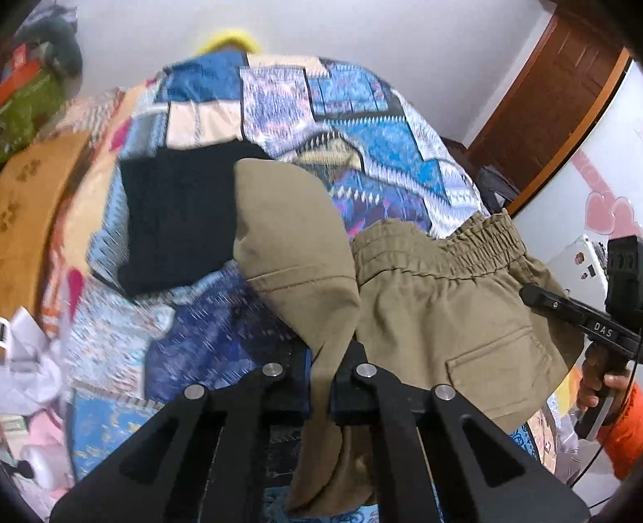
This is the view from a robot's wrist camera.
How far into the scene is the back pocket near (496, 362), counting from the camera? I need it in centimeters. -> 13.0 centimeters
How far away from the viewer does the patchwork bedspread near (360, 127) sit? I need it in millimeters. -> 527 millimeters
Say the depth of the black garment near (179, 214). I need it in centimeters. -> 29.9 centimeters
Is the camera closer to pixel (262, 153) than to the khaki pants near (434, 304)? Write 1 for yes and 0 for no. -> 0
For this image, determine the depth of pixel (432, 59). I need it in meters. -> 1.193 meters
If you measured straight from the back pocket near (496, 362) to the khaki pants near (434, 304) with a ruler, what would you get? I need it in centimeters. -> 6.3 centimeters
